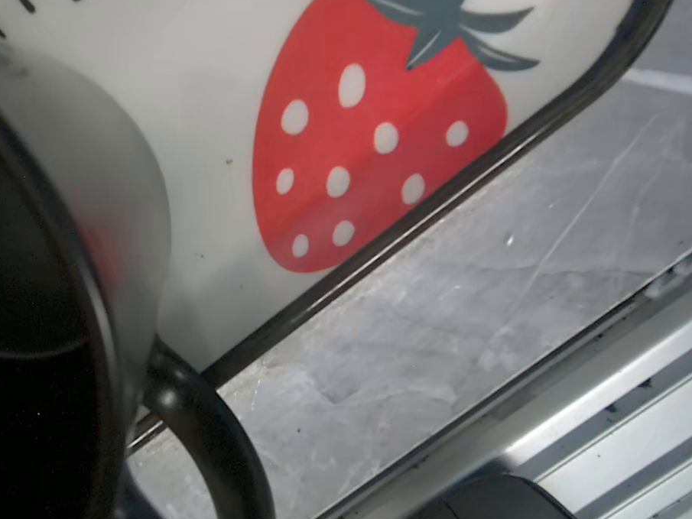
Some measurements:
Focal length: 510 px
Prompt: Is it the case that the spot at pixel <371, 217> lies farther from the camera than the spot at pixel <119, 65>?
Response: yes

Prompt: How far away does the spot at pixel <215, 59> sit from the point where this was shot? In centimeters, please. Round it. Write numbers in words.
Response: thirteen centimetres

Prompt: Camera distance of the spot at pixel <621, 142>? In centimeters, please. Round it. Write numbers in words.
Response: seventeen centimetres

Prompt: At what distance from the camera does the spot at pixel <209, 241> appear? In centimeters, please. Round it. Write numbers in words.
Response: fourteen centimetres

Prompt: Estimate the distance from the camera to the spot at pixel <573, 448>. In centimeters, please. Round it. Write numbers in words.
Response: twenty centimetres

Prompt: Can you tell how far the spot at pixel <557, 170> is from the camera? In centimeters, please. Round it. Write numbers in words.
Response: seventeen centimetres

